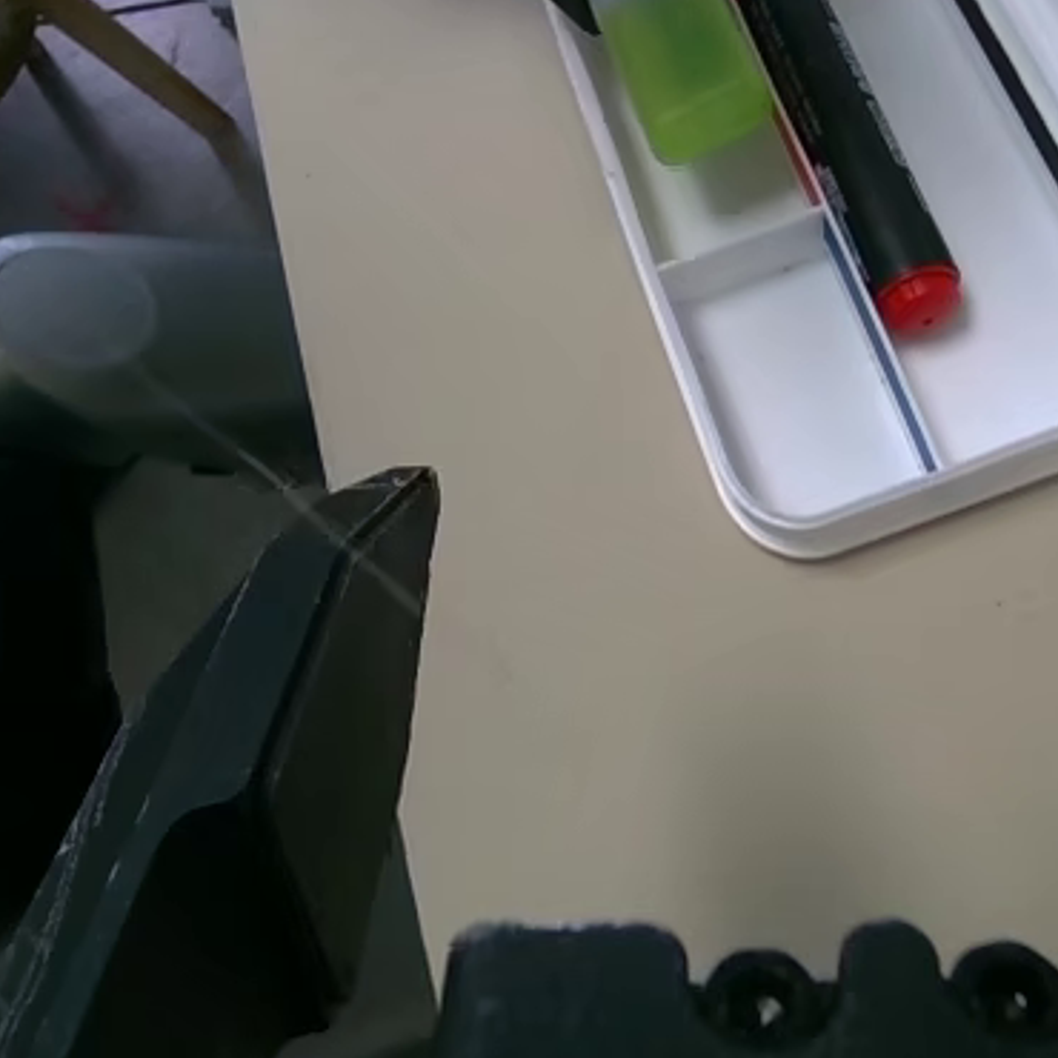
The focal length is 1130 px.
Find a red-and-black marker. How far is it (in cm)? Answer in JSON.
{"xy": [819, 78], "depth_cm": 23.2}
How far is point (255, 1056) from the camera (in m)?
0.080
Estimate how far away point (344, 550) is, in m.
0.097
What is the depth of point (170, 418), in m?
0.423
